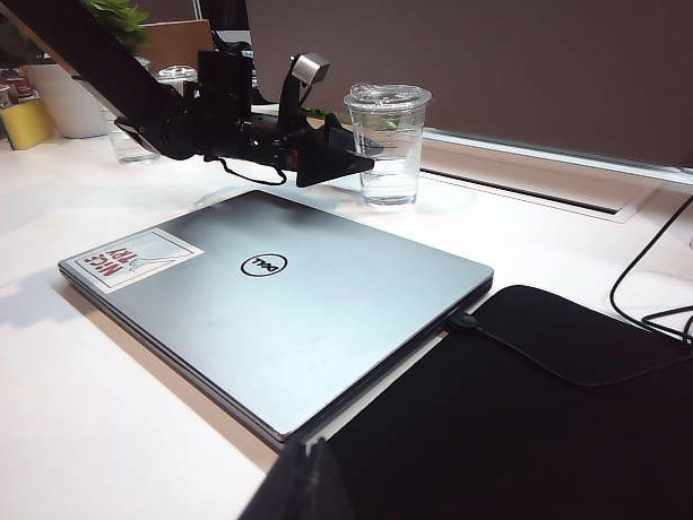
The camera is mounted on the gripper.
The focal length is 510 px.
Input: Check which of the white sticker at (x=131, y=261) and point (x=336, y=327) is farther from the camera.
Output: the white sticker at (x=131, y=261)
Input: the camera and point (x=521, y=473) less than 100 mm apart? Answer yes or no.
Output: no
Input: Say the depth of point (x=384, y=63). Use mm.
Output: roughly 833 mm
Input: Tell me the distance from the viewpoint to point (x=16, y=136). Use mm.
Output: roughly 907 mm
